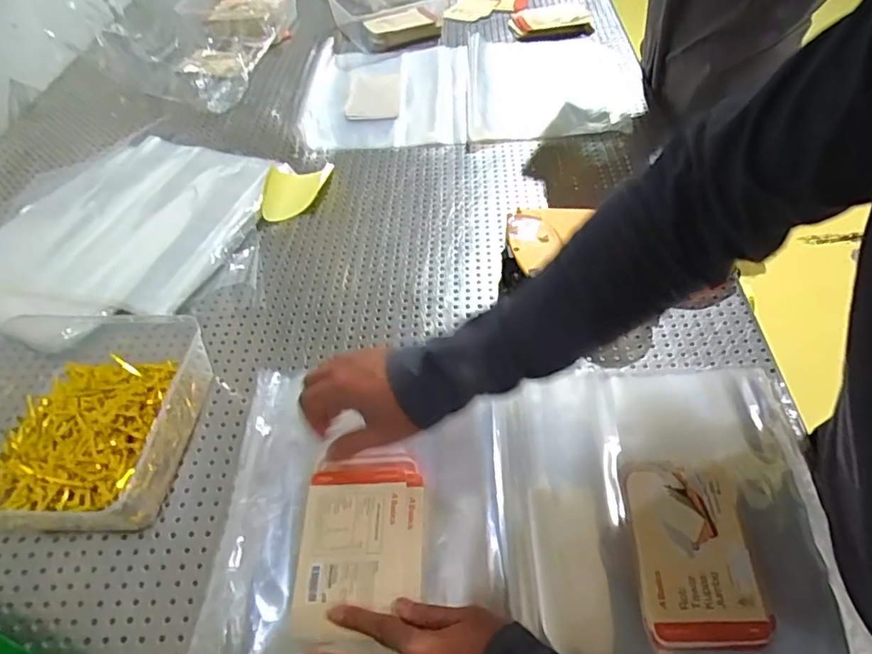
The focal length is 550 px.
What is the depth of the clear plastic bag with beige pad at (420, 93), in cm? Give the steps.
Edge pixels: (304, 101), (467, 95)
Actual span ≈ 28.2 cm
Span in pixels = √((467 - 304)² + (101 - 95)²) = 163 px
Distance = focal length × actual span / span in pixels = 550 × 28.2 / 163 = 95.2 cm
